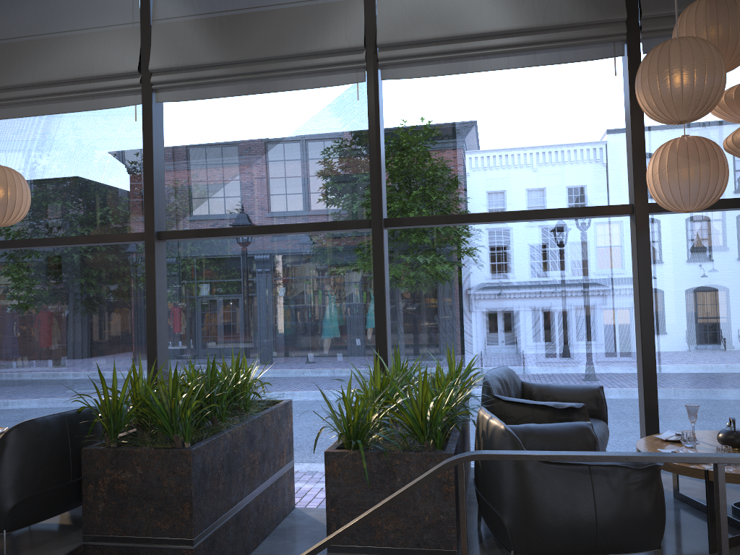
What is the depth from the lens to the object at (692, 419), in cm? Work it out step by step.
Opposite edges: (685, 404), (693, 430)
Real size across the line of sight: about 16.8 cm
Size in pixels = sqrt((693 - 685)^2 + (430 - 404)^2) = 27 px
Focal length: about 640 px
Distance = focal length * real size / size in pixels = 640 * 16.8 / 27 = 398.2 cm
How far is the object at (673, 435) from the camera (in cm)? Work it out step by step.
Opposite edges: (654, 436), (695, 436)
Real size across the line of sight: about 25.7 cm
Size in pixels = 695 - 654 = 41 px
Distance = focal length * real size / size in pixels = 640 * 25.7 / 41 = 401.2 cm
